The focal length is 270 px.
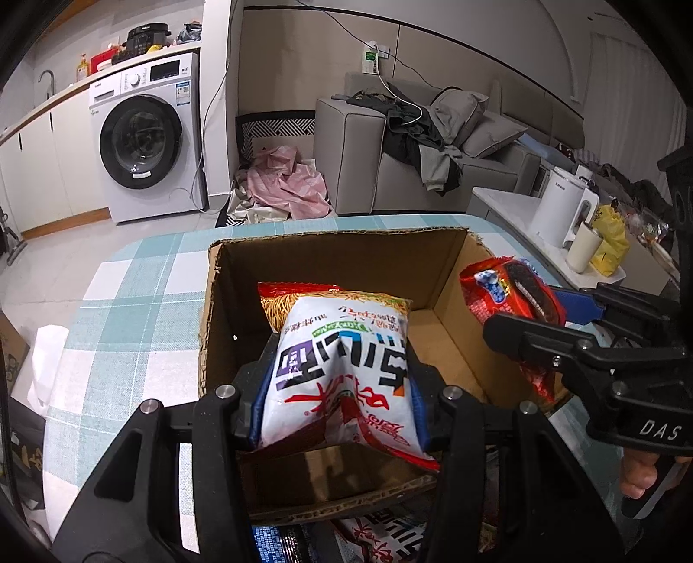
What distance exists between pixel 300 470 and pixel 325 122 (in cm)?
149.5

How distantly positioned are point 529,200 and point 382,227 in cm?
96.5

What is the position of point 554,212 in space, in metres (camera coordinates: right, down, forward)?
(0.644, -0.177, 0.593)

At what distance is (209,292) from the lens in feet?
0.416

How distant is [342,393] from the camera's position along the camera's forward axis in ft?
0.277

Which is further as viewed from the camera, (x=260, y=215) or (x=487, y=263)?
(x=260, y=215)

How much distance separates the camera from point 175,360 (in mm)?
195

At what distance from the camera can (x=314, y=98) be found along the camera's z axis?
4.866 ft

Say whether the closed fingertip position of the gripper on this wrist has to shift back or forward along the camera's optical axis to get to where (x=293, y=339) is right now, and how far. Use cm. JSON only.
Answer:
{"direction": "back", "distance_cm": 4.1}

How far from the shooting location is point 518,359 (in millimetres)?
94

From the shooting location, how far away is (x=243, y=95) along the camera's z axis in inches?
53.45

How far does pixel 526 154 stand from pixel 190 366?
6.234ft

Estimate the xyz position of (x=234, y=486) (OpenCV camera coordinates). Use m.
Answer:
(-0.024, 0.049, 0.043)

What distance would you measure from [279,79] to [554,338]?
184.1 centimetres

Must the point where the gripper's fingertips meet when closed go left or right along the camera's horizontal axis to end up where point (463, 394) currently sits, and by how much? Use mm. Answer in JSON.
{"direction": "right", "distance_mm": 40}

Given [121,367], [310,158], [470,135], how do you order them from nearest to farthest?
[121,367] < [470,135] < [310,158]

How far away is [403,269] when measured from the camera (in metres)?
0.208

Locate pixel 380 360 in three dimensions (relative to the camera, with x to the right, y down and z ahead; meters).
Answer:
(0.013, 0.029, 0.083)

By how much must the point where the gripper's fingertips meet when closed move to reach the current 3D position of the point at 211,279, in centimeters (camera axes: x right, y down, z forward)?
(-6.9, -3.0, 0.3)

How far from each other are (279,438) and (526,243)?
0.829m

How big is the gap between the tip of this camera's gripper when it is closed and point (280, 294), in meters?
0.038

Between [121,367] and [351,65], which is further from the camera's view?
[351,65]

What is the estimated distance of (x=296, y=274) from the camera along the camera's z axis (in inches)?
7.38

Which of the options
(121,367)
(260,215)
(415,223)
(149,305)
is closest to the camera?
(121,367)

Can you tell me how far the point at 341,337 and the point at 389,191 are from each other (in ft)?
4.037

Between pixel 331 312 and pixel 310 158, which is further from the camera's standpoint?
pixel 310 158

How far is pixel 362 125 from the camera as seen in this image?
98.2 cm
